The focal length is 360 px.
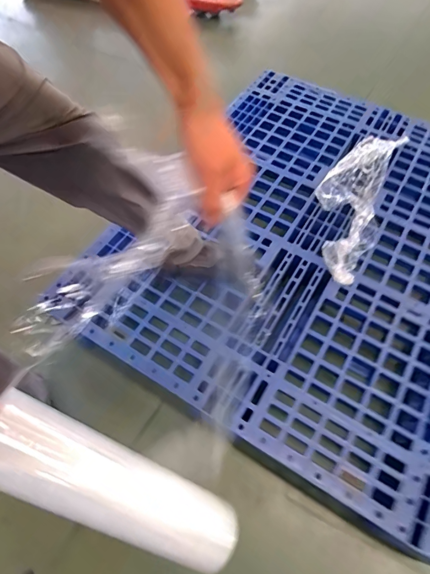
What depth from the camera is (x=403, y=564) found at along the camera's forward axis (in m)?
0.785

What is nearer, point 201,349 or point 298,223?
point 201,349

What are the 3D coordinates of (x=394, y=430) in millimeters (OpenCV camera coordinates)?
(397, 319, 788)

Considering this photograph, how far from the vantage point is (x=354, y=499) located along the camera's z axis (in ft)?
2.348

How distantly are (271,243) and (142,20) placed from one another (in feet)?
2.535

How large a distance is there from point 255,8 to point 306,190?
5.397ft

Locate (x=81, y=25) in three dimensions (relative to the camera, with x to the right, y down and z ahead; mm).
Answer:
(-798, -1562, 2127)

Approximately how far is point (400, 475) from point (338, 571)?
265mm

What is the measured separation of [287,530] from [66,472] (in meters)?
0.547

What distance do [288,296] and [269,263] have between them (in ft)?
0.369

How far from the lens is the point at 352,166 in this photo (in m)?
1.161

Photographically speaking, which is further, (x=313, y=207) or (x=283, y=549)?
(x=313, y=207)

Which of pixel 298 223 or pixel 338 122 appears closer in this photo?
pixel 298 223

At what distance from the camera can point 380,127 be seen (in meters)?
1.350

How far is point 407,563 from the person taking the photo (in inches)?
30.99

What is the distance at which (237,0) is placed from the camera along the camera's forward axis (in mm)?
1921

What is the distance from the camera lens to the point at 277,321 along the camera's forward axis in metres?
0.918

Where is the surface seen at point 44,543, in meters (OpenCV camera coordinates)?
(-0.385, 0.578, 0.802)

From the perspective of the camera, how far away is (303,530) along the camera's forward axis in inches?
32.38

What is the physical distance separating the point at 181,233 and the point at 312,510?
717 millimetres

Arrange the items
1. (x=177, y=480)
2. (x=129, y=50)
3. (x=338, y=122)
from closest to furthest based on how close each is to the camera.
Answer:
(x=177, y=480)
(x=338, y=122)
(x=129, y=50)

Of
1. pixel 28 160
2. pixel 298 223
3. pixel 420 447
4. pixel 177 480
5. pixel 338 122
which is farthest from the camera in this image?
pixel 338 122

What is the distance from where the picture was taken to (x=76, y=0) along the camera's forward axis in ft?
6.872
